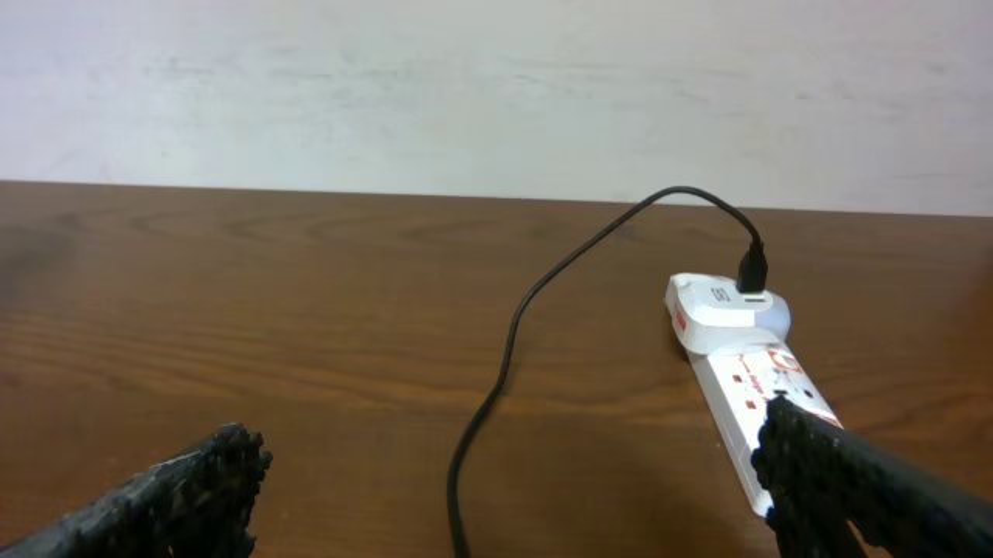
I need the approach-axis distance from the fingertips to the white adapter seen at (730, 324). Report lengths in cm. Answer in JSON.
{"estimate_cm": 20.9}

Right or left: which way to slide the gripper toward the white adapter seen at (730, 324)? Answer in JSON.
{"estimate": "right"}

